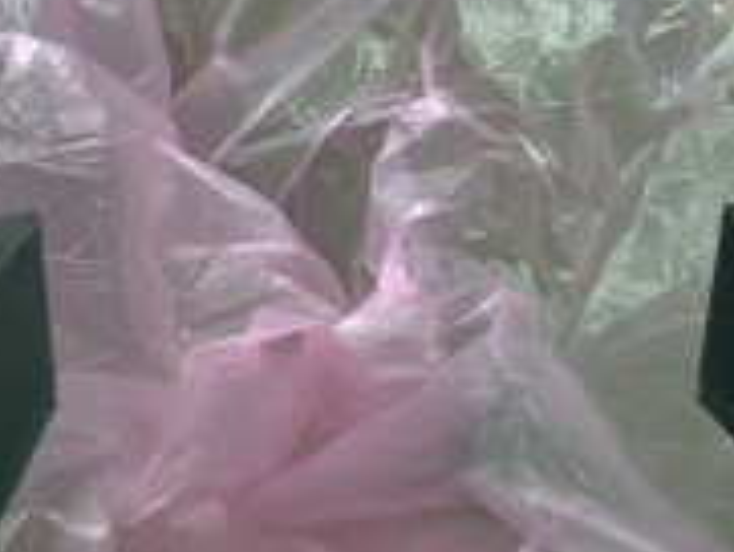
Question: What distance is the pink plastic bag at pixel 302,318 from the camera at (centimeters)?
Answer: 16.7

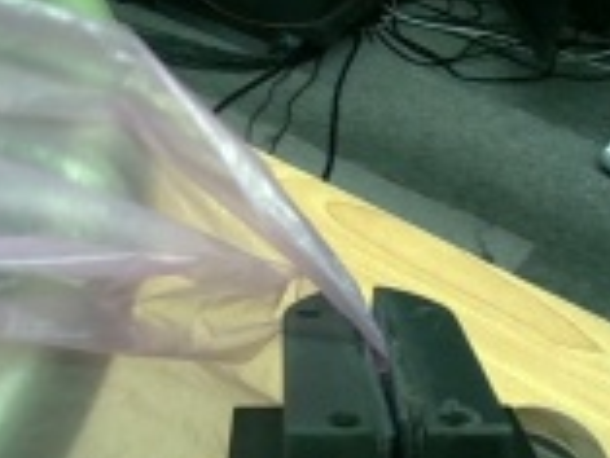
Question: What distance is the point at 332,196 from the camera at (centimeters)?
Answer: 40.9

